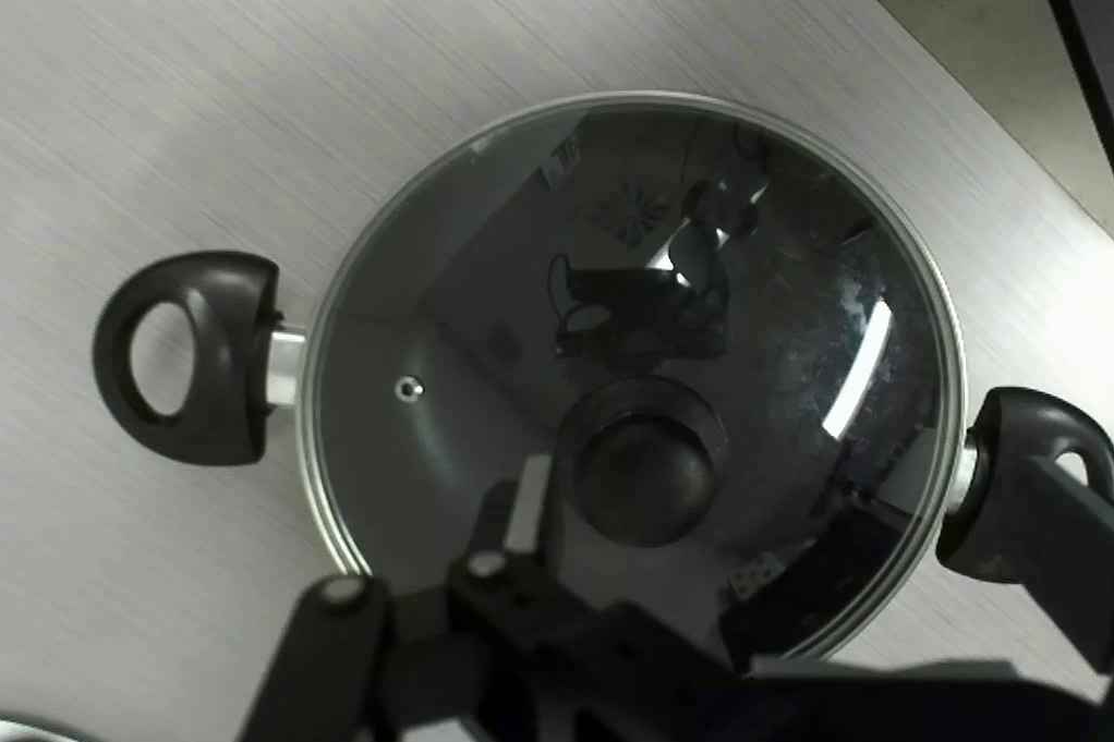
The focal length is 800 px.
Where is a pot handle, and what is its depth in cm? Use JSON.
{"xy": [217, 284], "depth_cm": 28.1}
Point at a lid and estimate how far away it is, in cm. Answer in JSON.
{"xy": [657, 270], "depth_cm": 29.8}
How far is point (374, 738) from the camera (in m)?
0.09
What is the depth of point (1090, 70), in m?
0.35
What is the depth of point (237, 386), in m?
0.29
